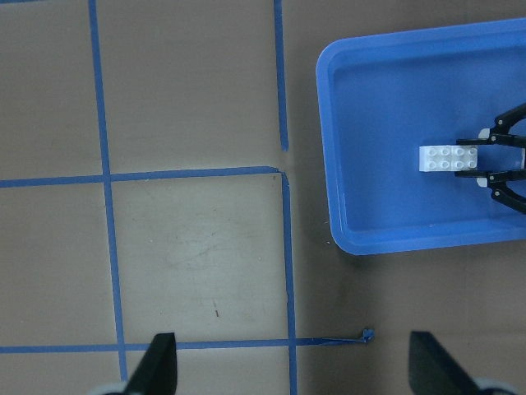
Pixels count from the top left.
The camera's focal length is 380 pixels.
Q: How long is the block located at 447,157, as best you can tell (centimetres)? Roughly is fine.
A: I'd guess 7 centimetres.
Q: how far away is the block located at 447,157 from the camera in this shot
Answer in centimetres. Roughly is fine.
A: Roughly 48 centimetres from the viewpoint.
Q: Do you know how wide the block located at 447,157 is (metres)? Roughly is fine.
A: 0.03 metres or so.
